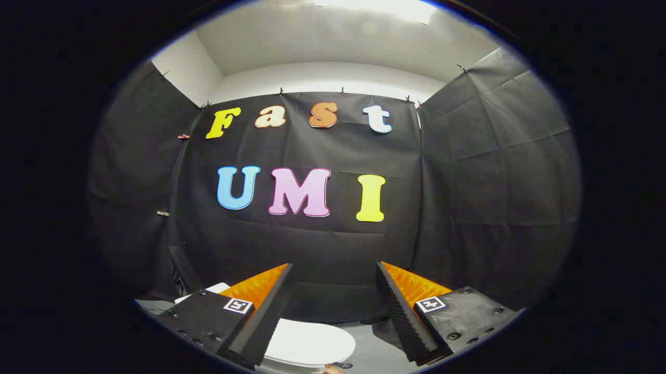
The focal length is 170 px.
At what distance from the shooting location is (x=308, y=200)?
905mm

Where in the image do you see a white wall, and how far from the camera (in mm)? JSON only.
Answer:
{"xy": [322, 78], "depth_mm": 1244}

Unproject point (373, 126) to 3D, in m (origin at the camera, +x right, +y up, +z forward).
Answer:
(0.232, 0.504, 1.014)

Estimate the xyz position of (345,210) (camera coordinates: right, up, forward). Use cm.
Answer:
(4.3, -10.1, 89.5)

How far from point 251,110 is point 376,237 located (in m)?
1.385

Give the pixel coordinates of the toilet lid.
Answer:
(312, 344)

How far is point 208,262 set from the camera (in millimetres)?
831

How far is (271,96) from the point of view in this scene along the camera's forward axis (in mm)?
1118

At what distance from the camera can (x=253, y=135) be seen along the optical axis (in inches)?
40.02

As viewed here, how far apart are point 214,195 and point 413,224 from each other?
1.264 m

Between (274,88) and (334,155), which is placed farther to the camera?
(274,88)

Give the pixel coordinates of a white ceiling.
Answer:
[338, 36]

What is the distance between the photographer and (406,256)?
86.0 centimetres

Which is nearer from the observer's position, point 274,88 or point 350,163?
point 350,163

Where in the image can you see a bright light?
[385,8]

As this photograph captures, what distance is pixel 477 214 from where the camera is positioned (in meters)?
0.515

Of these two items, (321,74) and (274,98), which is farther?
(321,74)

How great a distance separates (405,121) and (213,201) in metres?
1.447

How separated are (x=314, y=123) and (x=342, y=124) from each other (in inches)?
7.47

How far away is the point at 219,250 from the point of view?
2.777 ft

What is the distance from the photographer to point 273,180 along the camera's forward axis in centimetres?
93.4
